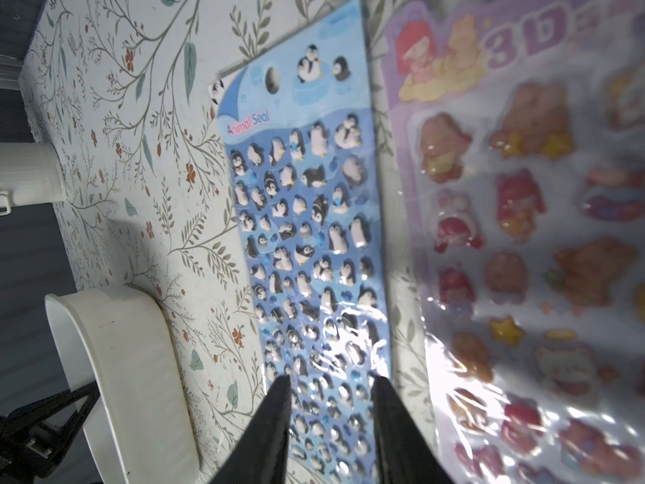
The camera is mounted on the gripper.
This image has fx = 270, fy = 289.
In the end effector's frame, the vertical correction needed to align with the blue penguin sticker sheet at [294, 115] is 7.9 cm up.
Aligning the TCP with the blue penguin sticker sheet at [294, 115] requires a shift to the left.
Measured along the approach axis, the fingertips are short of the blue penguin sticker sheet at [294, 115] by 6.8 cm.
